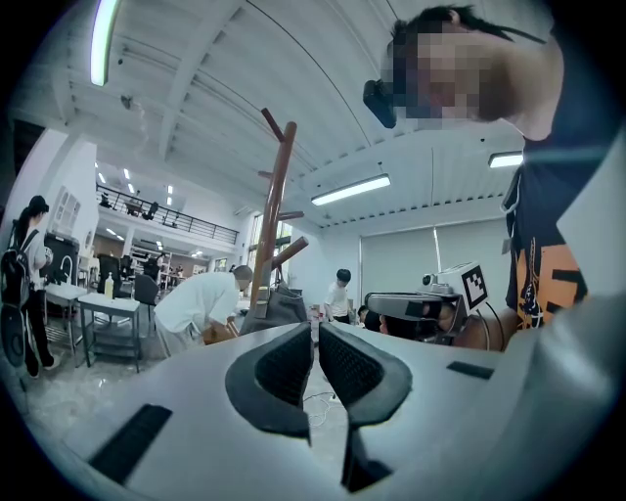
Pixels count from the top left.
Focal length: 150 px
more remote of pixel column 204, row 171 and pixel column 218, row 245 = Pixel column 218, row 245
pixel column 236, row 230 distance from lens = 4.0m
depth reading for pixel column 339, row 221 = 3.9m
